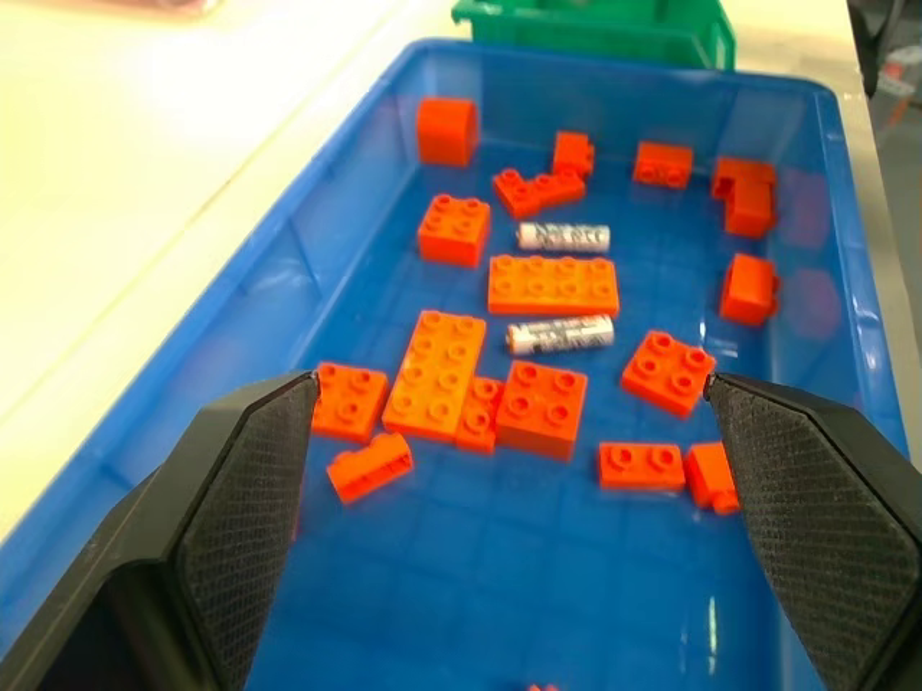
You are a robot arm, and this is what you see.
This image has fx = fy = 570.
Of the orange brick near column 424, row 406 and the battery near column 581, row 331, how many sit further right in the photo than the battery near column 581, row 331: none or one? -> none
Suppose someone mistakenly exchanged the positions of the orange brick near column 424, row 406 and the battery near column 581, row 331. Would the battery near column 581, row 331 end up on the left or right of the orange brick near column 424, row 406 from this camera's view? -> left
